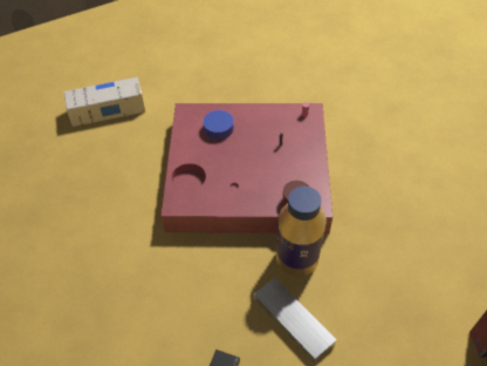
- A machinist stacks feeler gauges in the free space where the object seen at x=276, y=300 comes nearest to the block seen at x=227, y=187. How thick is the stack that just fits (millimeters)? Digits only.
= 61
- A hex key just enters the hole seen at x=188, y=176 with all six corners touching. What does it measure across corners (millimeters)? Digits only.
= 39
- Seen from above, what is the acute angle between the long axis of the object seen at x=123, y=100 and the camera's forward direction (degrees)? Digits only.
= 75
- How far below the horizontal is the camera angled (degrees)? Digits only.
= 52
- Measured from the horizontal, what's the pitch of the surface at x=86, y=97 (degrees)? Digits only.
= 1
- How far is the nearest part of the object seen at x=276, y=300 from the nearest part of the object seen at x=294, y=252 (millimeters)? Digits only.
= 17
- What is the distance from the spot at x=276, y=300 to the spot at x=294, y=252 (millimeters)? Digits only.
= 52
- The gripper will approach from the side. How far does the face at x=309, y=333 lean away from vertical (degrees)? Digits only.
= 90
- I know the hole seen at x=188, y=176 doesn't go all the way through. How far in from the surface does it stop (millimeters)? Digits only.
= 12
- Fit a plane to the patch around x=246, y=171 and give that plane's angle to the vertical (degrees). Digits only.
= 90
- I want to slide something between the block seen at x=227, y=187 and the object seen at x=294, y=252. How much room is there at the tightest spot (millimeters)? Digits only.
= 8
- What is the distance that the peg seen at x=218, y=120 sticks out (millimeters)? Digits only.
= 13
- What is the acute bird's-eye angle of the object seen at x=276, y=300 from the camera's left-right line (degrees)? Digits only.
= 50
